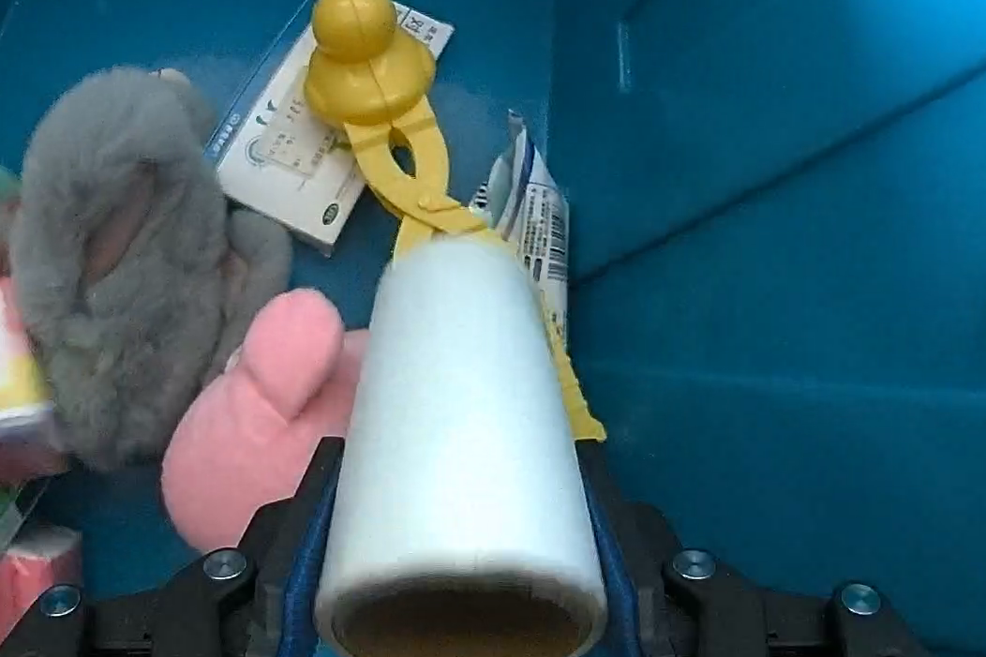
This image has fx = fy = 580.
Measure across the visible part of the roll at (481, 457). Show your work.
Actual size ≈ 4.3 cm
Endpoints: (337, 487), (572, 439)
Size in pixels = √((572 − 337)² + (487 − 439)²) = 240 px
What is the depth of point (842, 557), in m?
0.088
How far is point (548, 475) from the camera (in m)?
0.093
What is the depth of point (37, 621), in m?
0.055
